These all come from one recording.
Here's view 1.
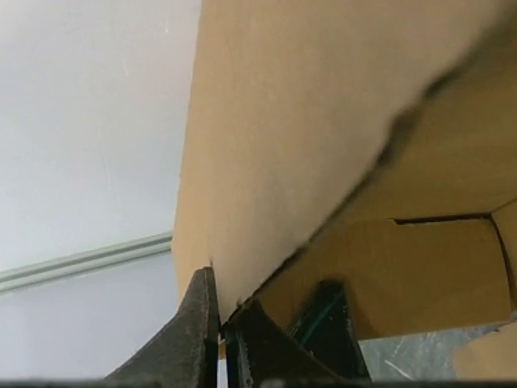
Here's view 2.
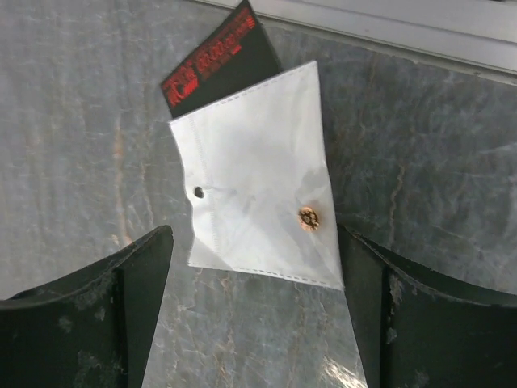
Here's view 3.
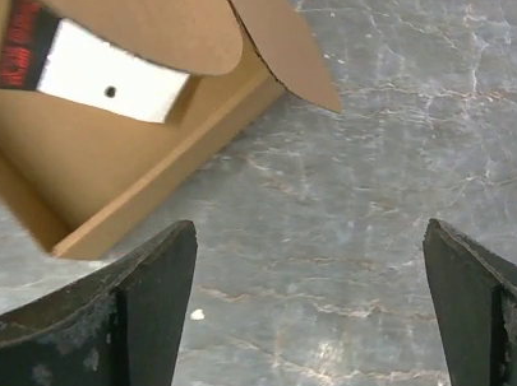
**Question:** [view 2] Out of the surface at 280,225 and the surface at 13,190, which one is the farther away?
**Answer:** The surface at 13,190

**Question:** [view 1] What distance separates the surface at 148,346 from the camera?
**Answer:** 92 millimetres

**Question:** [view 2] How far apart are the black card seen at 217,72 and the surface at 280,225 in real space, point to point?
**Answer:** 92 millimetres

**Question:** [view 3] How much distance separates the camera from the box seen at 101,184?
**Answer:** 336 millimetres

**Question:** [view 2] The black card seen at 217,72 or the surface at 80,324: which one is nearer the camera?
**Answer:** The surface at 80,324

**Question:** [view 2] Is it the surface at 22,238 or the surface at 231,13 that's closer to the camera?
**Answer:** The surface at 231,13

